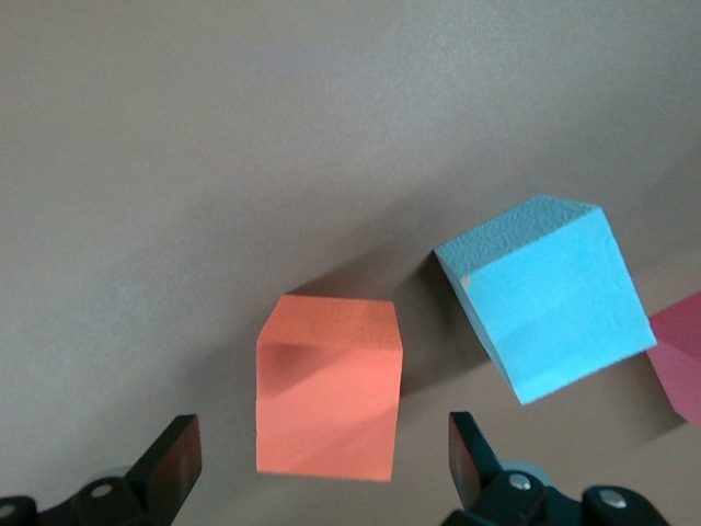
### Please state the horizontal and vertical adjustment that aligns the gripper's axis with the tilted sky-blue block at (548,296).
right 8.6 cm / up 4.7 cm

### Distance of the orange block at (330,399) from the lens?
17.2 cm

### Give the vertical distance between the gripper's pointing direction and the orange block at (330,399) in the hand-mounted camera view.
up 0.4 cm

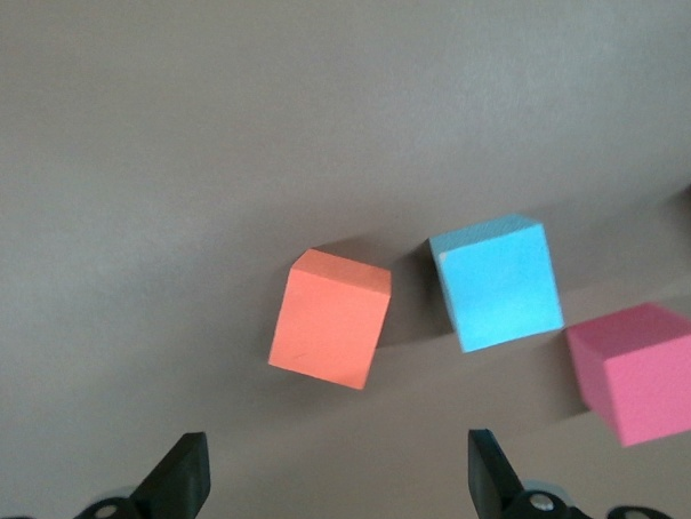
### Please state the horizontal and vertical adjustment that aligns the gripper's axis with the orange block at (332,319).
left 0.8 cm / up 2.4 cm

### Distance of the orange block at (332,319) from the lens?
25.4 cm

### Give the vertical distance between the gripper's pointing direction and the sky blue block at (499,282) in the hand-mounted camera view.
up 4.6 cm

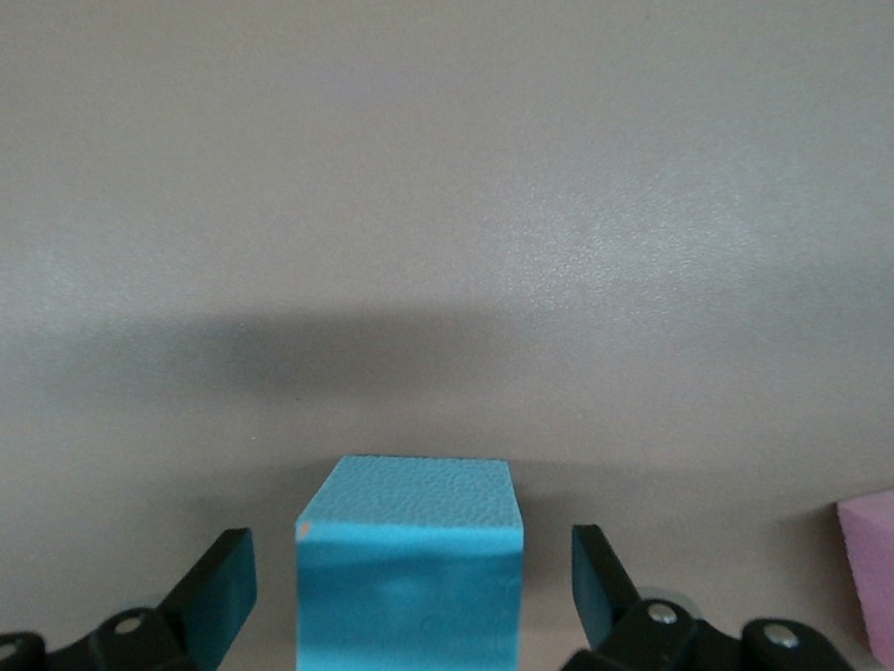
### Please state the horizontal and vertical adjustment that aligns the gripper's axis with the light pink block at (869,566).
right 14.9 cm / down 1.7 cm

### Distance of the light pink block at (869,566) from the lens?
17.6 cm

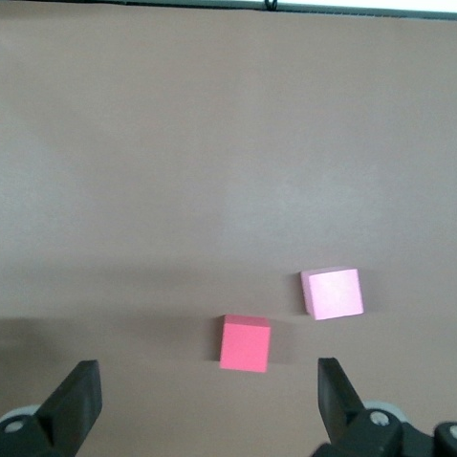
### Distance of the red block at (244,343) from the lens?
47.9 cm

